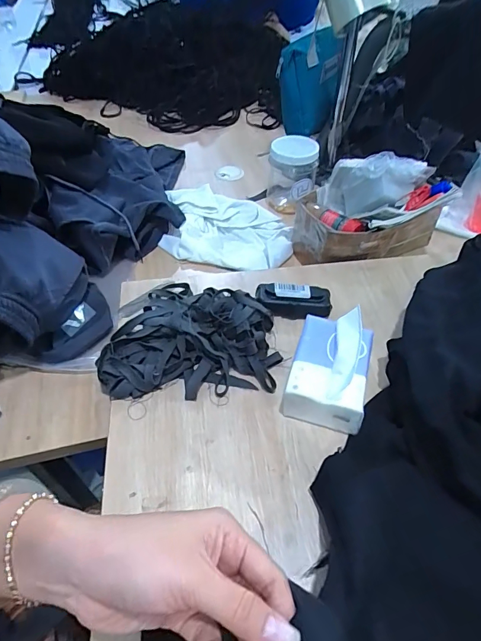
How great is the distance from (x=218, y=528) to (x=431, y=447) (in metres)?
0.26

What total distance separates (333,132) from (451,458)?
2.376ft

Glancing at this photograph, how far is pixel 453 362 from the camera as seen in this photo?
0.41 meters

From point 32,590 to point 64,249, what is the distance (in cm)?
46.2

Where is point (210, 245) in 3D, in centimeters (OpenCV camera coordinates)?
(-5.4, -13.6, 72.2)

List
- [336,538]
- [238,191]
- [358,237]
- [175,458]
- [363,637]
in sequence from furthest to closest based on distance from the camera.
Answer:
[238,191]
[358,237]
[175,458]
[336,538]
[363,637]

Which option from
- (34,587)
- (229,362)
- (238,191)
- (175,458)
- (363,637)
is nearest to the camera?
(34,587)

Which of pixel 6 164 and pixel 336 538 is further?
pixel 6 164

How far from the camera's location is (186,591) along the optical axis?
0.651ft

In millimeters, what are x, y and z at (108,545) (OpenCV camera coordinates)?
(-67, 115, 204)

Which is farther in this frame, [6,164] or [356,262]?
[356,262]

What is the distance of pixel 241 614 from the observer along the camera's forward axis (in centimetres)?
19.9

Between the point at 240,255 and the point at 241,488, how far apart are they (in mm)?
422

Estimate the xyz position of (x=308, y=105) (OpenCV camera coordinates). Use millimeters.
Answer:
(140, -442, 823)

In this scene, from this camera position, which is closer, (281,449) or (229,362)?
(281,449)

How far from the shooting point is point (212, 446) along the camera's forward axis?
44.7 centimetres

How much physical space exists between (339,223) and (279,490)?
431 mm

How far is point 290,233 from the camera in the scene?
721 millimetres

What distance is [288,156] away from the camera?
745 mm

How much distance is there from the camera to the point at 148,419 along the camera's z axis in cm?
46.9

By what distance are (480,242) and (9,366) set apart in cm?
70.0

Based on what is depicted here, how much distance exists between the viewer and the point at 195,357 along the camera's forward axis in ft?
1.65

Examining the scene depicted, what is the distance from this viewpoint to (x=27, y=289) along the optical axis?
0.48 meters
